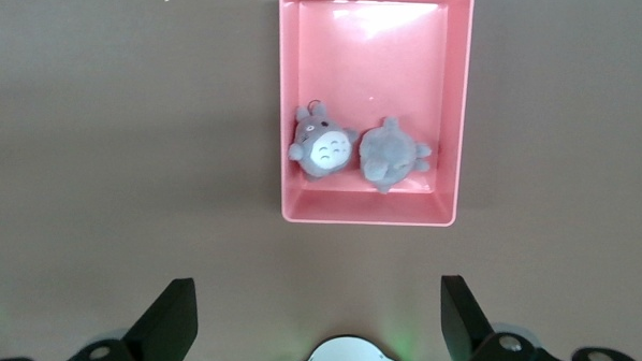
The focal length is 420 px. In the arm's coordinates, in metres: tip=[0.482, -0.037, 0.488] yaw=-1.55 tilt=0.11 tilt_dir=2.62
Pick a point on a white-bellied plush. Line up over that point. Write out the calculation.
White-bellied plush: at (325, 144)
Where the gripper would land: (353, 104)
Offset right in the image ≈ -0.038 m
Offset up in the image ≈ -0.047 m
Image right, in the arm's axes = (cos(yaw), sin(yaw)) = (cos(-1.55), sin(-1.55)) = (0.021, -1.000)
Image up, in the arm's axes = (-sin(yaw), cos(yaw)) = (1.000, 0.021)
Move = offset right · image right + offset up · image up = -0.038 · (0.021, -1.000) + (-0.047) · (1.000, 0.021) = (-0.048, 0.037) m
New position = tip + move = (0.482, -0.037) + (-0.048, 0.037) = (0.434, 0.000) m
Length of the move = √((-0.048)² + 0.037²) = 0.061 m
Lined up to begin with (within 0.02 m)? 0.061 ≥ 0.02, so no
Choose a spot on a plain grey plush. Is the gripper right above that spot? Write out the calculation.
Plain grey plush: at (391, 155)
Where the gripper would land: (353, 104)
Offset right in the image ≈ 0.055 m
Offset up in the image ≈ -0.063 m
Image right, in the arm's axes = (cos(yaw), sin(yaw)) = (cos(-1.55), sin(-1.55)) = (0.021, -1.000)
Image up, in the arm's axes = (-sin(yaw), cos(yaw)) = (1.000, 0.021)
Move = offset right · image right + offset up · image up = 0.055 · (0.021, -1.000) + (-0.063) · (1.000, 0.021) = (-0.062, -0.056) m
New position = tip + move = (0.482, -0.037) + (-0.062, -0.056) = (0.420, -0.093) m
Length of the move = √((-0.062)² + (-0.056)²) = 0.084 m
Lined up (within 0.02 m)? 0.084 ≥ 0.02, so no
